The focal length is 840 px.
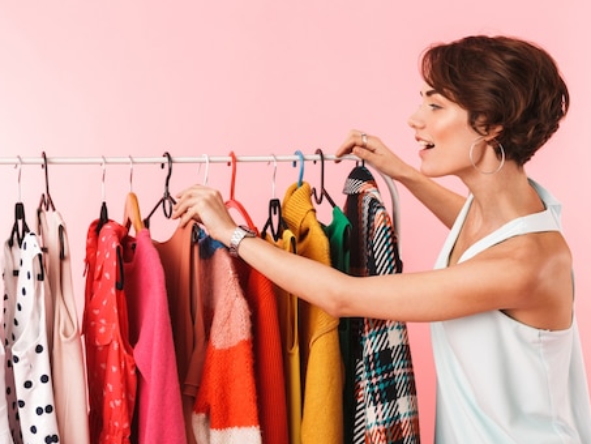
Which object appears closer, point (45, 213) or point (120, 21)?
point (45, 213)

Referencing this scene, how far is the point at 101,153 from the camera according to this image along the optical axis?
122 inches

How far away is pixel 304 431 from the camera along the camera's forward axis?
180 cm

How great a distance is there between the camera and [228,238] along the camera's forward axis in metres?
1.77

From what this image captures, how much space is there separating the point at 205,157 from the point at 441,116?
53 centimetres

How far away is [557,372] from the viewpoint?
185 cm

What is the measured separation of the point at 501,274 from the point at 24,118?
2007 millimetres

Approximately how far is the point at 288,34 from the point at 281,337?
1.60 metres

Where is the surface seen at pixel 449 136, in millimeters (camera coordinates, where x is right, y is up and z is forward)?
(342, 190, 1874)

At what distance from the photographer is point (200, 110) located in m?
3.12

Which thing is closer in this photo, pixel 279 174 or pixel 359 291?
pixel 359 291

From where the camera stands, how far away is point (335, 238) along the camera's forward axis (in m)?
1.93

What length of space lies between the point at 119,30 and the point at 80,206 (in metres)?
0.66

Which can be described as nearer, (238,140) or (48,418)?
(48,418)

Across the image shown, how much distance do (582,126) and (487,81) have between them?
5.77 feet

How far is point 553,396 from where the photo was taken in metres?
1.83

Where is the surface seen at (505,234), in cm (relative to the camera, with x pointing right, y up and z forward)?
(45, -3, 182)

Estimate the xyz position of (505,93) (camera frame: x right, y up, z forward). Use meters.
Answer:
(0.45, 0.27, 1.80)

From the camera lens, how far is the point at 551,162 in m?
3.37

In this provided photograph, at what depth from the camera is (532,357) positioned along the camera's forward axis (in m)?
1.83

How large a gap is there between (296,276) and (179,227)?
315 mm
